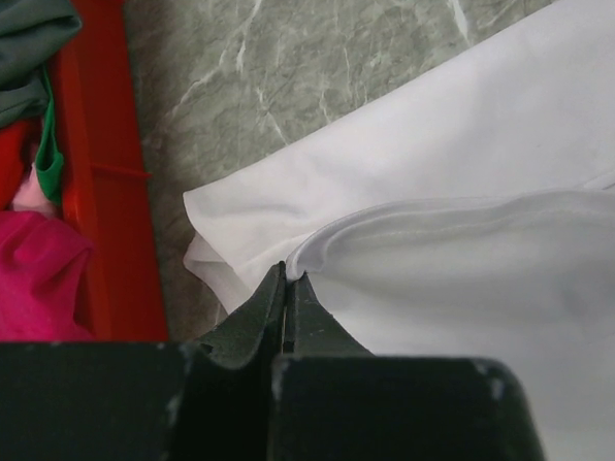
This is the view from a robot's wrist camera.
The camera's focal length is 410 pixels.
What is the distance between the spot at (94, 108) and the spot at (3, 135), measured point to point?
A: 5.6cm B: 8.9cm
A
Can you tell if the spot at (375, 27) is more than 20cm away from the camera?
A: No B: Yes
B
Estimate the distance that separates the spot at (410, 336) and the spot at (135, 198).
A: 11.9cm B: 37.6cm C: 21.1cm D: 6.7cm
C
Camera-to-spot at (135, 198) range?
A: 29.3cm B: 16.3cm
A
